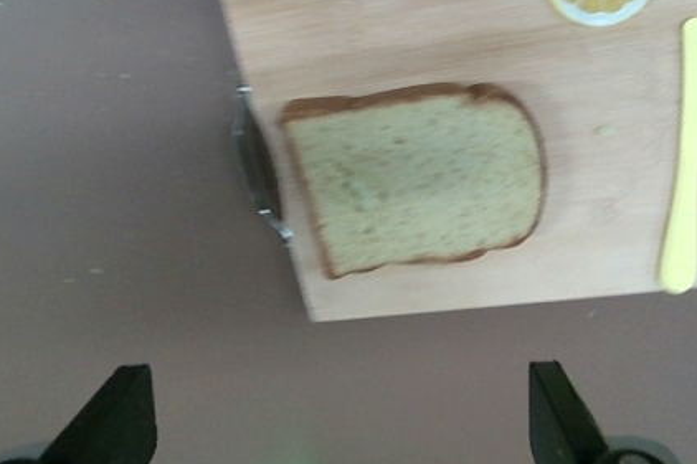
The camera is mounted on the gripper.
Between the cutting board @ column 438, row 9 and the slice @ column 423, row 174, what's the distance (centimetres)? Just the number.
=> 9.5
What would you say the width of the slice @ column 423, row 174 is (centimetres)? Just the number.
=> 14.1
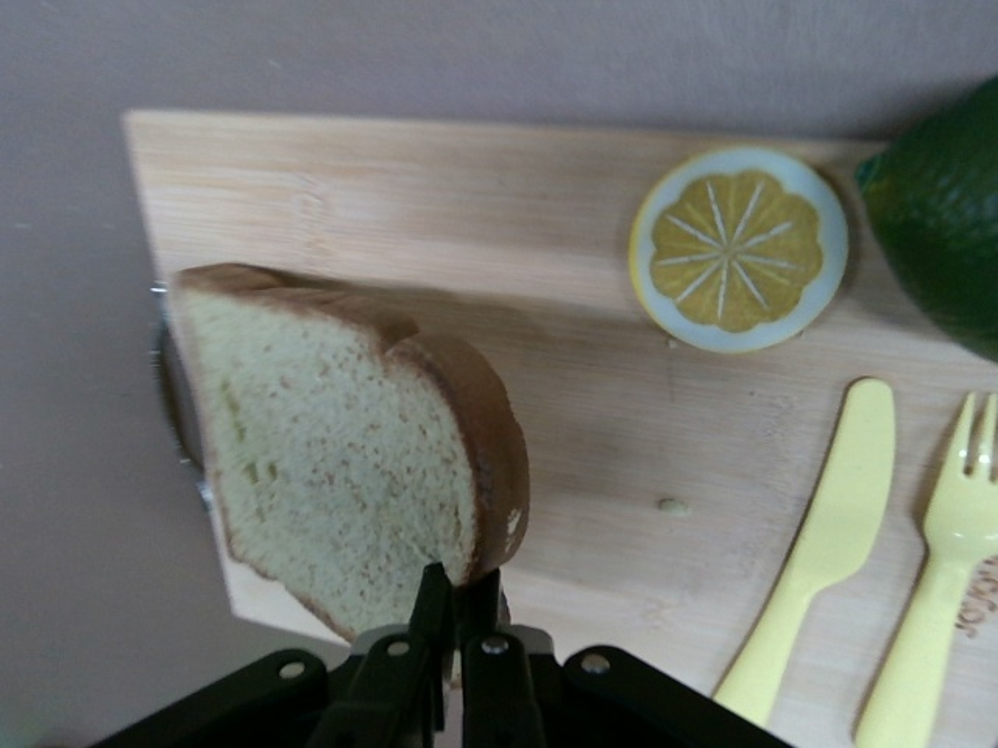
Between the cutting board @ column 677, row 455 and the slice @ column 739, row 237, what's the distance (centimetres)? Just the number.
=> 7.6
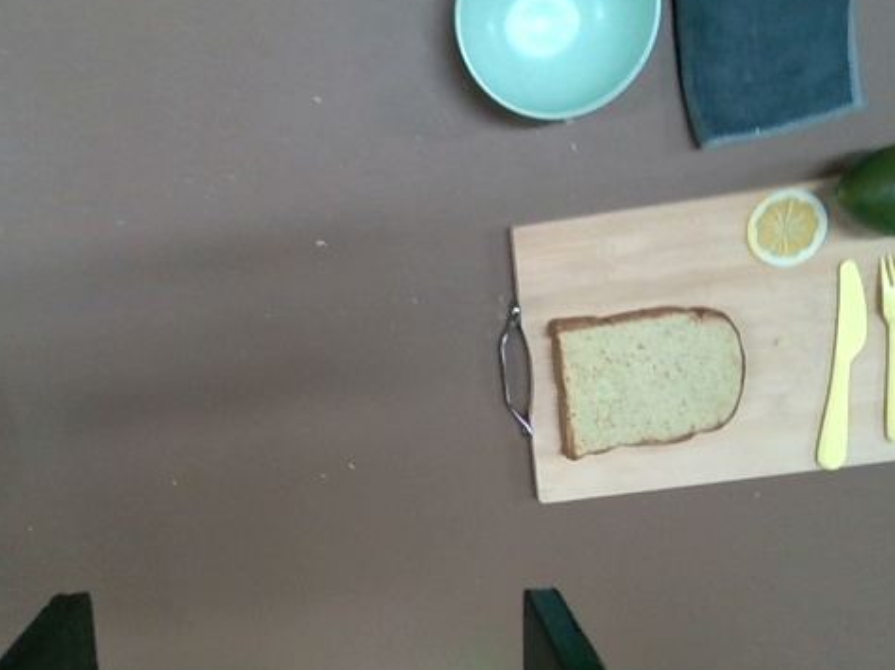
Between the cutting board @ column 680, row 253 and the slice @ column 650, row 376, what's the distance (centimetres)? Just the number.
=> 10.1
